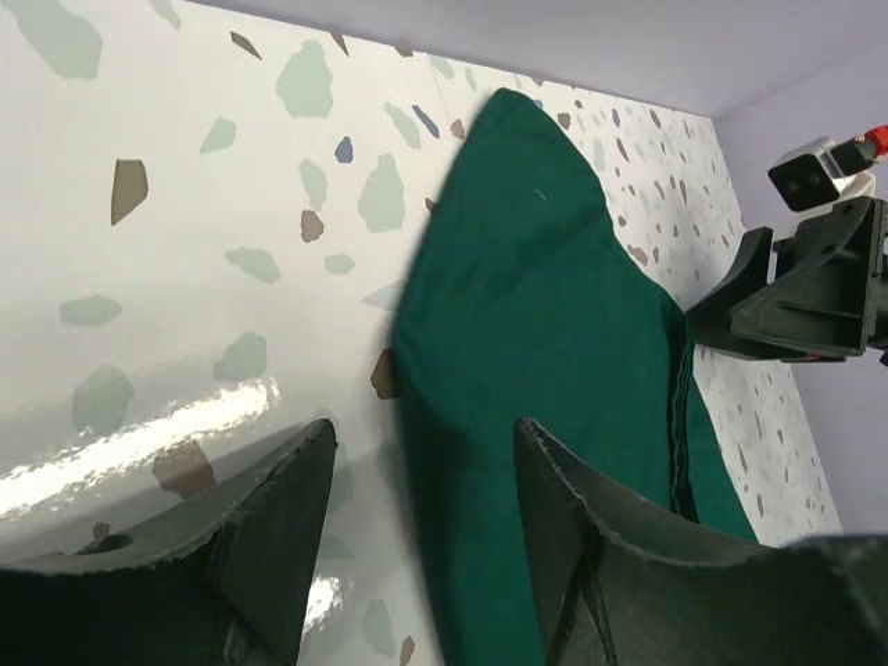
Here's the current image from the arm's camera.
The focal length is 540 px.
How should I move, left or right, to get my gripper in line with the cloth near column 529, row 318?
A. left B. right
B
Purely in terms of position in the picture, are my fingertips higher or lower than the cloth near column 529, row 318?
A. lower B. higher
A
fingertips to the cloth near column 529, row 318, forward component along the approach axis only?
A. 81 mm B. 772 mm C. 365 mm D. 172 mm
A
